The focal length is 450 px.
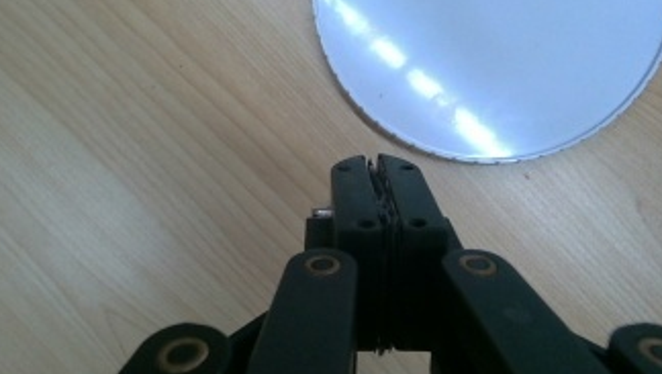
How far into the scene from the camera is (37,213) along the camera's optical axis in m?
0.242

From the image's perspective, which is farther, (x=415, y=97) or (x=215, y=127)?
(x=215, y=127)

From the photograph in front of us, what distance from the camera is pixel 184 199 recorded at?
23.4 cm

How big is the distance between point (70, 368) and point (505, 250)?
239 millimetres

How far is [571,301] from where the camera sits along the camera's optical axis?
0.220 meters

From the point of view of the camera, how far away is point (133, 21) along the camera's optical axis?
0.758ft

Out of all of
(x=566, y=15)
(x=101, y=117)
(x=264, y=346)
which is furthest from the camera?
(x=101, y=117)

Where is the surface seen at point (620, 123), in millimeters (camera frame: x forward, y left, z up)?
(213, -141, 31)

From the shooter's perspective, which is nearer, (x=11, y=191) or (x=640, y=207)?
(x=640, y=207)

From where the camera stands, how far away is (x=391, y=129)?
0.209 metres

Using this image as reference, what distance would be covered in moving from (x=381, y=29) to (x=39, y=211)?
20.5 centimetres

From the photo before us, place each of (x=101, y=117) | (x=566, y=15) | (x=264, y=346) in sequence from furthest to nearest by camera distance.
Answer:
1. (x=101, y=117)
2. (x=566, y=15)
3. (x=264, y=346)

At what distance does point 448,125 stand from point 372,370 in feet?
0.424

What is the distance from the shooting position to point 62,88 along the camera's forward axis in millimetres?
237

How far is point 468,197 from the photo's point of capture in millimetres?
221

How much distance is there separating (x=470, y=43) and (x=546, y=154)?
6.3 cm

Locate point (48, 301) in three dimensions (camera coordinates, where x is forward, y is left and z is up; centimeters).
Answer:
(24.5, 15.4, -6.2)

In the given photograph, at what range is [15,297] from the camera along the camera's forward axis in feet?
0.808

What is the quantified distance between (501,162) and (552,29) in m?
0.067

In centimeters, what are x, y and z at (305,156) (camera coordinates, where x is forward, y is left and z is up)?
(22.7, 1.3, 1.6)

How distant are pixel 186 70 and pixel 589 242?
8.69 inches

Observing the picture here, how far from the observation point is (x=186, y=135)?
0.761 ft

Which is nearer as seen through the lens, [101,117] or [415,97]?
[415,97]
